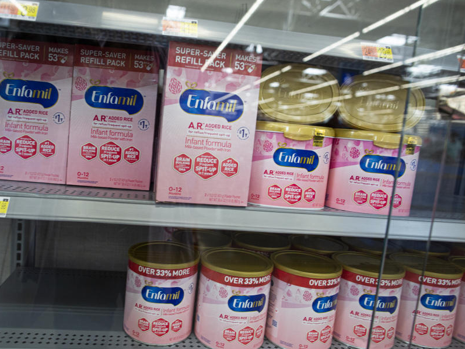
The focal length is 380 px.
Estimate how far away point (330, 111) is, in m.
0.67
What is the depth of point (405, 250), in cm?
70.0
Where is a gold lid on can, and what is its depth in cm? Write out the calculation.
Position in the image: (378, 138)
Edges: (335, 132), (420, 142)
Apparent size = √((420 − 335)² + (142 − 132)²) = 86 px
Physical size ≈ 14.8 cm
Depth = focal length × physical size / apparent size = 380 × 14.8 / 86 = 65.4 cm
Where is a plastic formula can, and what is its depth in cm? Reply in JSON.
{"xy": [233, 299], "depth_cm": 63.7}
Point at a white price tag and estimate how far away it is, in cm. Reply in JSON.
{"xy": [16, 11], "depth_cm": 55.6}
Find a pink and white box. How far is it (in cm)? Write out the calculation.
Position in the image: (207, 126)
Edges: (199, 203), (214, 48)
Apparent size = √((214 − 199)² + (203 − 48)²) = 156 px
Physical size ≈ 25.6 cm
Depth = focal length × physical size / apparent size = 380 × 25.6 / 156 = 62.4 cm
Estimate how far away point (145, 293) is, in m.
0.64
